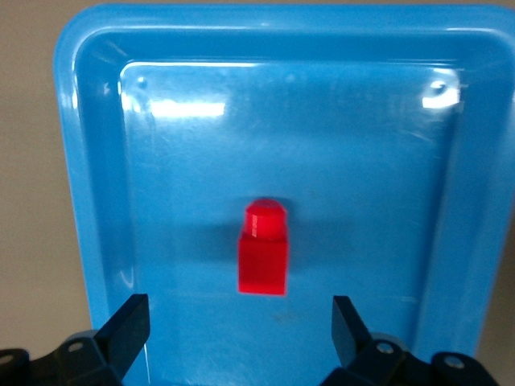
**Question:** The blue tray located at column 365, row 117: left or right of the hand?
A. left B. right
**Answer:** B

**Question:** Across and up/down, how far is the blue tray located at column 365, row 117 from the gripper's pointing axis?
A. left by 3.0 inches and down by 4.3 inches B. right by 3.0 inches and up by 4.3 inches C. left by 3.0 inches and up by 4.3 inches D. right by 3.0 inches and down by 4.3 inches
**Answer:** B

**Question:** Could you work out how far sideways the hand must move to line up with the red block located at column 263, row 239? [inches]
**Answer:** Right by 0.5 inches

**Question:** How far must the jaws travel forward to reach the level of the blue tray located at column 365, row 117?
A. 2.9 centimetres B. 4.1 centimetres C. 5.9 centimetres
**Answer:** B

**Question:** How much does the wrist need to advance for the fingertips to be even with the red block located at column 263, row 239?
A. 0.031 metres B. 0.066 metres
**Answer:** A

